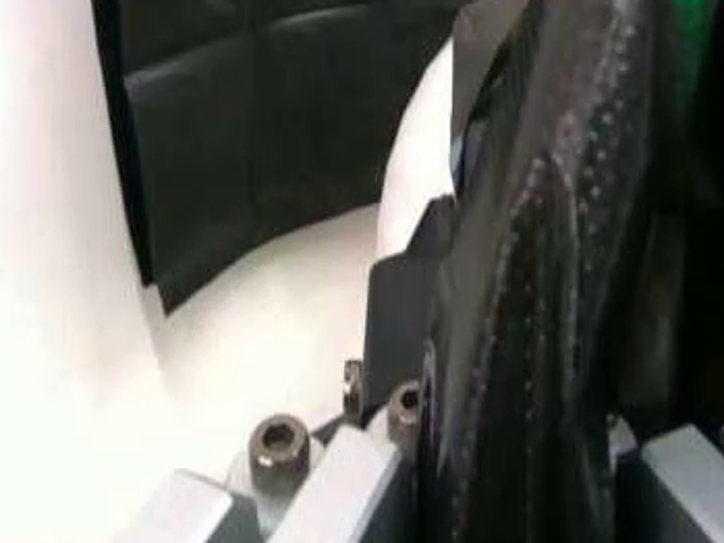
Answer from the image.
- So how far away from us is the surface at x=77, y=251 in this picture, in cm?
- 41.9cm
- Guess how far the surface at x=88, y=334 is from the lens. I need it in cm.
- 43.9cm
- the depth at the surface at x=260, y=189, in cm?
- 44.5cm
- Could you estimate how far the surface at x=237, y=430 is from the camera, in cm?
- 53.9cm
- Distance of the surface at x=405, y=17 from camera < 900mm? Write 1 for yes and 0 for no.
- 1
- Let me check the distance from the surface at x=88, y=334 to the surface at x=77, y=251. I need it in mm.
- 44mm
